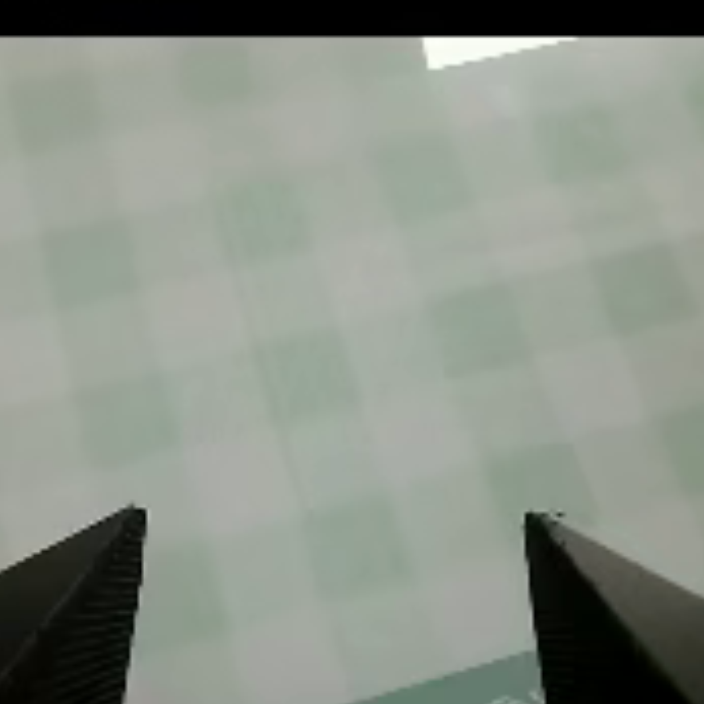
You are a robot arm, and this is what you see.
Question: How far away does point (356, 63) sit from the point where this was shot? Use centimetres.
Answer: It's 47.2 cm away.

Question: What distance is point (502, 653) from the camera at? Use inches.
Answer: 15.0 in.

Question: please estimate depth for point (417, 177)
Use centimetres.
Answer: Estimated at 45.2 cm.

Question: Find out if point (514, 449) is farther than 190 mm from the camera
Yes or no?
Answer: Yes.

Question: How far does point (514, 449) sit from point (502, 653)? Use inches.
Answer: They're about 3.3 in apart.

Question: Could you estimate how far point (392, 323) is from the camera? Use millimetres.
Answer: Somewhere near 427 mm.

